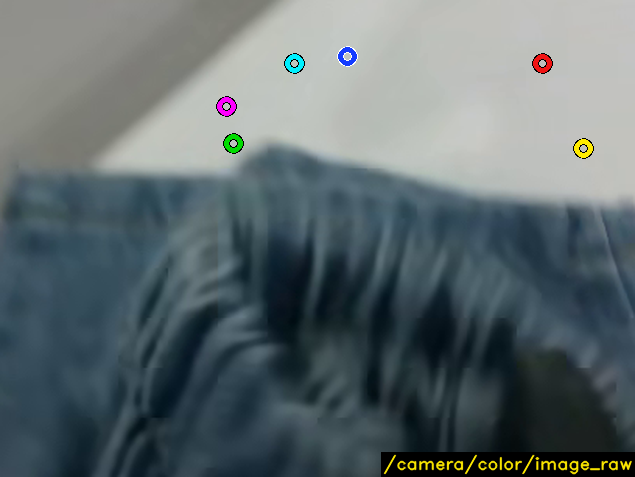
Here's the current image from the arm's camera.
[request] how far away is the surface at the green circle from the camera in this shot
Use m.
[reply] 0.317
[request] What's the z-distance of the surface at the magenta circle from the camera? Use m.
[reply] 0.331
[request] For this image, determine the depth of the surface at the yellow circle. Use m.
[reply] 0.310
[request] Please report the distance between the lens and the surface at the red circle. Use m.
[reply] 0.334
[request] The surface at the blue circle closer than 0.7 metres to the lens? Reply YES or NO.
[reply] YES
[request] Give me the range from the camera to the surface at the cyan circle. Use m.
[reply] 0.340
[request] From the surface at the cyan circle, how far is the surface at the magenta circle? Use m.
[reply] 0.030
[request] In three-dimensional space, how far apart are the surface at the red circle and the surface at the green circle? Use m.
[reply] 0.111
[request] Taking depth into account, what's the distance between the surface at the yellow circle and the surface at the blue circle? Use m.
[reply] 0.089
